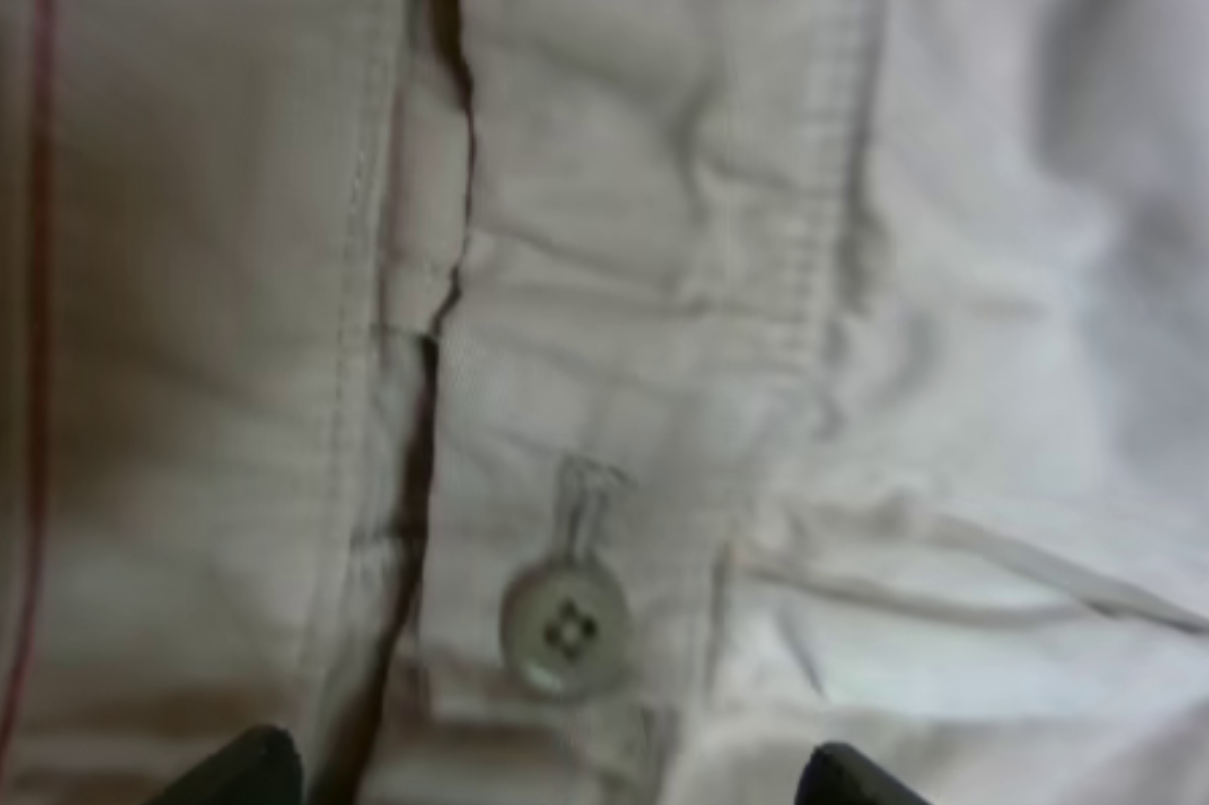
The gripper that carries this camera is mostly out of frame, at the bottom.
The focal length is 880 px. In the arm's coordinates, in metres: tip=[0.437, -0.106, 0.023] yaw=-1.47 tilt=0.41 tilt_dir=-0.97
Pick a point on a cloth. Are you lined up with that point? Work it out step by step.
Cloth: at (908, 259)
Where the gripper would land: (472, 656)
Gap right in the picture: about 0.065 m
Gap up in the picture: about 0.053 m
Picture right, in the arm's axes = (cos(yaw), sin(yaw)) = (cos(-1.47), sin(-1.47)) = (0.101, -0.995)
Picture up, in the arm's axes = (-sin(yaw), cos(yaw)) = (0.995, 0.101)
Move = gap right * picture right + gap up * picture up = 0.065 * (0.101, -0.995) + 0.053 * (0.995, 0.101) = (0.059, -0.059) m
New position = tip + move = (0.437, -0.106) + (0.059, -0.059) = (0.496, -0.165) m
Distance to move = sqrt(0.059^2 + (-0.059)^2) = 0.083 m
Lined up (within 0.02 m)? 0.083 >= 0.02, so no
